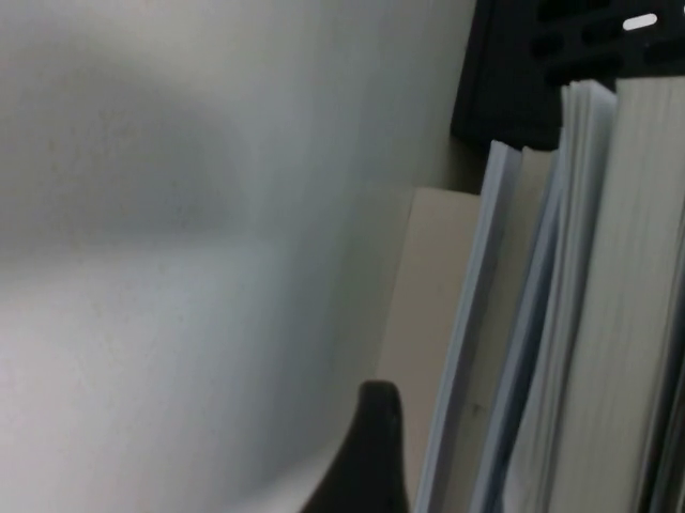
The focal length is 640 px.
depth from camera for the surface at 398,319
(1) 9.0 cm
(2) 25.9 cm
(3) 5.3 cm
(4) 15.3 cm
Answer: (2)
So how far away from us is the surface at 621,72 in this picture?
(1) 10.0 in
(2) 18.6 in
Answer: (1)
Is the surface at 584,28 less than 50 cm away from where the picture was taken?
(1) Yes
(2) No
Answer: (1)
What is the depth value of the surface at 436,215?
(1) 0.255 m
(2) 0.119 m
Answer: (1)
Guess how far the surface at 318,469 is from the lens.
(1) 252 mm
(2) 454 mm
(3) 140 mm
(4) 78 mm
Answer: (1)
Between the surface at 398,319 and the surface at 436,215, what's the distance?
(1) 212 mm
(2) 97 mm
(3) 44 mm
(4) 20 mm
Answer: (3)
